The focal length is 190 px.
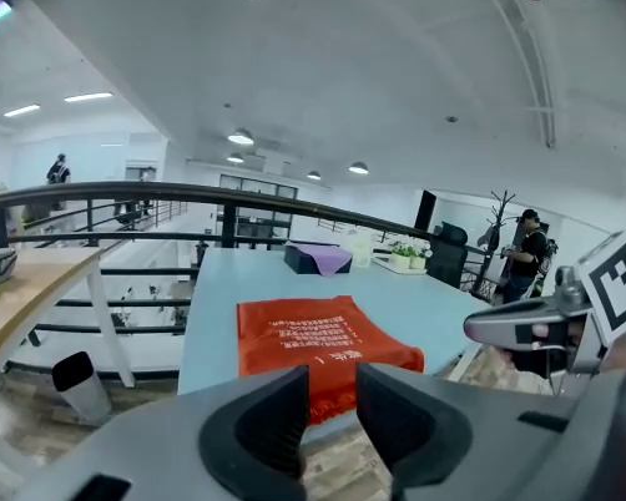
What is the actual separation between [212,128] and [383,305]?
607.3cm

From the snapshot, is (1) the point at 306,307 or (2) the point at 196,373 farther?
(1) the point at 306,307

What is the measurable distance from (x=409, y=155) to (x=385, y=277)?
474.8 cm

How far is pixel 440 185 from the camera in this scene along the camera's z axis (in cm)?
363.7

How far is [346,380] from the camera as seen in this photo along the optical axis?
200mm

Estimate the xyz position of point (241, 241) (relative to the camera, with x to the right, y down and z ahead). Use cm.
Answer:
(-36.2, -5.1, 93.6)

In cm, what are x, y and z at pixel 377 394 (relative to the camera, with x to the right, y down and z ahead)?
(3.1, 7.1, 7.4)

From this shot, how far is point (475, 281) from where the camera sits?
177.4 centimetres

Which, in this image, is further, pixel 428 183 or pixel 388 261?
pixel 428 183

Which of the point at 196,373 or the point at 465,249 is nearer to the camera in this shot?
the point at 196,373

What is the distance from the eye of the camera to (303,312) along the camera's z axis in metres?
0.38

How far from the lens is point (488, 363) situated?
1198 millimetres

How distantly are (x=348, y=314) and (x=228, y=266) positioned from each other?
44.2 cm

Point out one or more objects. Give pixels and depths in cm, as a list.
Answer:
- bag (318, 338): 30.2 cm

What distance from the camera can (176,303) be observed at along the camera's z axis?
2.835 ft

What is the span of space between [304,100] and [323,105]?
0.40 metres

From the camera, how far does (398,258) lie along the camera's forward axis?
98.2 cm

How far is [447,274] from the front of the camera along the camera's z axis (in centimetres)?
148.4
